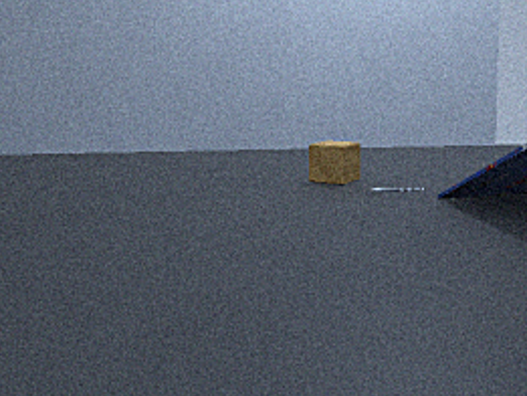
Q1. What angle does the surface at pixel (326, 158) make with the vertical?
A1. 0 degrees.

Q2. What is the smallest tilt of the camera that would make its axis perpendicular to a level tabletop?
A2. 79 degrees.

